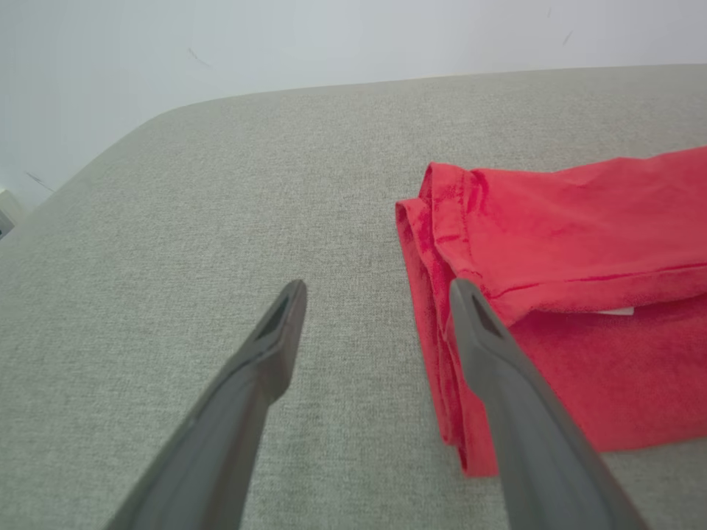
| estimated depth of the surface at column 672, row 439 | 122 millimetres |
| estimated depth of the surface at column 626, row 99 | 280 millimetres |
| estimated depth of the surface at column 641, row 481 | 114 millimetres |
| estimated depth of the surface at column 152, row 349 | 180 millimetres |
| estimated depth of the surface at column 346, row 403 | 150 millimetres |
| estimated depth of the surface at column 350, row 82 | 609 millimetres |
